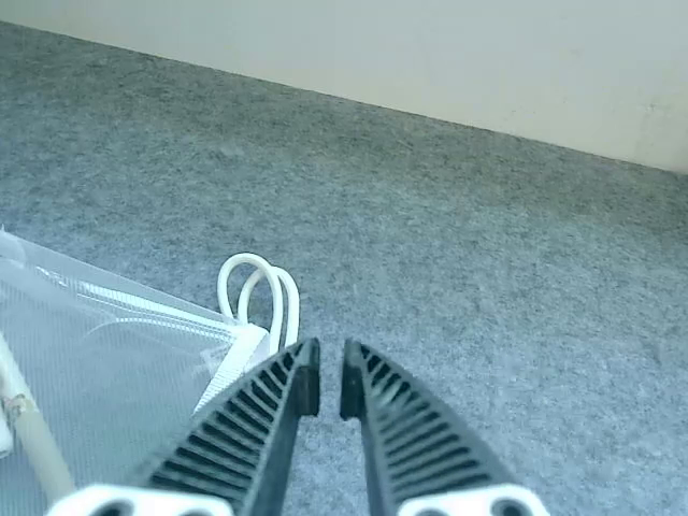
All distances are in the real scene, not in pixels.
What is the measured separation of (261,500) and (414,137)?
39.4 centimetres

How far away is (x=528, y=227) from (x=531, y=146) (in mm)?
121

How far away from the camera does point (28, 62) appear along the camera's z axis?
43.0cm

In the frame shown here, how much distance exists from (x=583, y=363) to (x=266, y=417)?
25.4cm

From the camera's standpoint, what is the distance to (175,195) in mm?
344

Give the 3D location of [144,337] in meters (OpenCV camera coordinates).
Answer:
(-0.115, 0.043, 0.264)

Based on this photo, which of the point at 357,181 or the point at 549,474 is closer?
the point at 549,474

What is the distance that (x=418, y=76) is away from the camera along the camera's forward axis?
45.1cm

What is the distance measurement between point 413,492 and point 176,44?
48.1 cm

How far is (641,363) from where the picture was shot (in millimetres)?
304

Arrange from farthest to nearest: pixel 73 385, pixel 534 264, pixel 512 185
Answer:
pixel 512 185 → pixel 534 264 → pixel 73 385

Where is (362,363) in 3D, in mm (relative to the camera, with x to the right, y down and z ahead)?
(2, 25, 115)

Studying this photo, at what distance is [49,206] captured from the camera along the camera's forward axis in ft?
1.049

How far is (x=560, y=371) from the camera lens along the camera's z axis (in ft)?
0.952

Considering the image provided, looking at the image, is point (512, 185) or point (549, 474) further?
point (512, 185)

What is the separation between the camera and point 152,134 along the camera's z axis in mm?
388

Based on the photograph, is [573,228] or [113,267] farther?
[573,228]

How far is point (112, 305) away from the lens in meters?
0.275

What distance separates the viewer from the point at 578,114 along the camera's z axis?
17.86 inches

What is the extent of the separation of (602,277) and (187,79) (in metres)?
0.392

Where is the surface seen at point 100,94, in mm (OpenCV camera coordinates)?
(-218, -140, 414)

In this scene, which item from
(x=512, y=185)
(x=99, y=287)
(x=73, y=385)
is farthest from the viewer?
(x=512, y=185)
